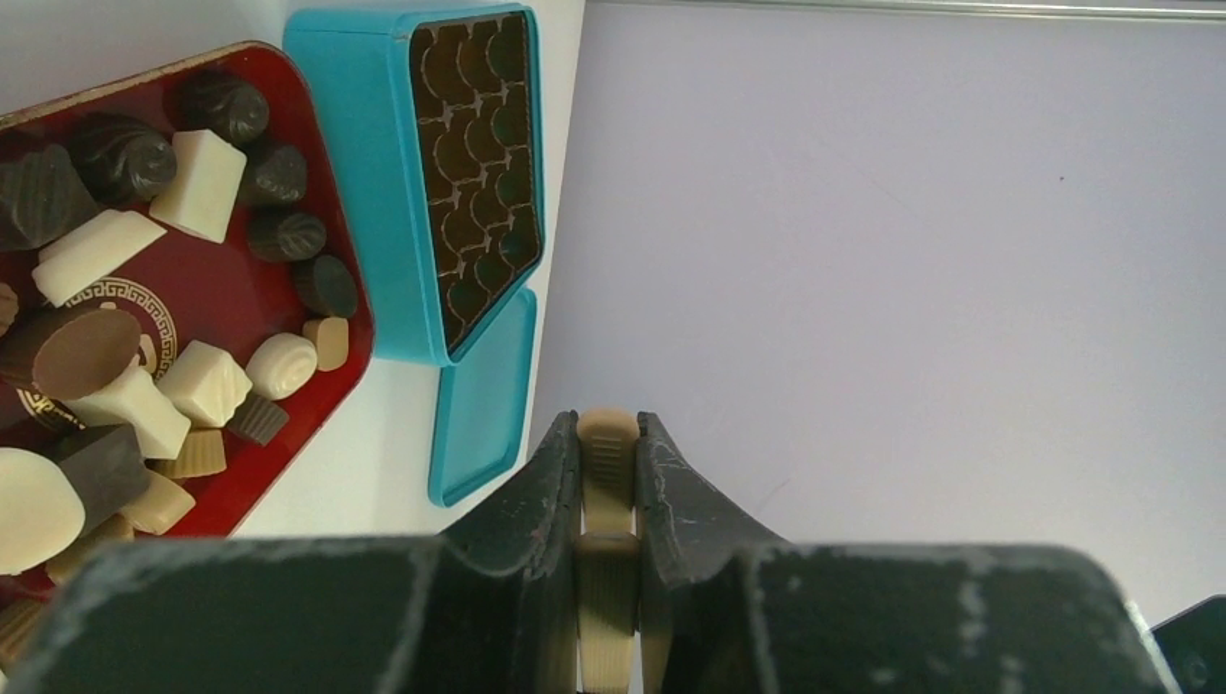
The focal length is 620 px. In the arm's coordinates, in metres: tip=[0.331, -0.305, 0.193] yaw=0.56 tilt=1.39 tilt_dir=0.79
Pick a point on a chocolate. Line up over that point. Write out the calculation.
Chocolate: pixel (70, 350)
Going straight down, the gripper lands at: (50, 350)
Error right in the image ≈ 0.004 m
Error up in the image ≈ -0.004 m
Image right, in the arm's axes = (cos(yaw), sin(yaw)) = (cos(0.56), sin(0.56)) = (0.847, 0.531)
Image up, in the arm's axes = (-sin(yaw), cos(yaw)) = (-0.531, 0.847)
Move = error right × image right + error up × image up = 0.004 × (0.847, 0.531) + (-0.004) × (-0.531, 0.847) = (0.006, -0.001) m
Target = tip + move = (0.331, -0.305) + (0.006, -0.001) = (0.337, -0.306) m
Length of the move = √(0.006² + (-0.001)²) = 0.006 m
Lined up already (within 0.02 m)? 0.006 < 0.02, so yes
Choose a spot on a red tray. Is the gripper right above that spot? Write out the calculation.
Red tray: pixel (201, 292)
Going straight down, the gripper lands at: (50, 350)
Error right in the image ≈ 0.066 m
Error up in the image ≈ -0.024 m (measured in the arm's xy plane; from this camera angle, the point appears above the landing spot)
Image right, in the arm's axes = (cos(yaw), sin(yaw)) = (cos(0.56), sin(0.56)) = (0.847, 0.531)
Image up, in the arm's axes = (-sin(yaw), cos(yaw)) = (-0.531, 0.847)
Move = error right × image right + error up × image up = 0.066 × (0.847, 0.531) + (-0.024) × (-0.531, 0.847) = (0.069, 0.015) m
Target = tip + move = (0.331, -0.305) + (0.069, 0.015) = (0.400, -0.290) m
Length of the move = √(0.069² + 0.015²) = 0.071 m
Lined up (within 0.02 m)? 0.071 ≥ 0.02, so no
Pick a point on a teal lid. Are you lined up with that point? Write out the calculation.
Teal lid: pixel (483, 386)
Going straight down, the gripper lands at: (50, 350)
Error right in the image ≈ 0.286 m
Error up in the image ≈ -0.258 m
Image right, in the arm's axes = (cos(yaw), sin(yaw)) = (cos(0.56), sin(0.56)) = (0.847, 0.531)
Image up, in the arm's axes = (-sin(yaw), cos(yaw)) = (-0.531, 0.847)
Move = error right × image right + error up × image up = 0.286 × (0.847, 0.531) + (-0.258) × (-0.531, 0.847) = (0.379, -0.067) m
Target = tip + move = (0.331, -0.305) + (0.379, -0.067) = (0.710, -0.372) m
Length of the move = √(0.379² + (-0.067)²) = 0.385 m
Lined up (within 0.02 m)? 0.385 ≥ 0.02, so no
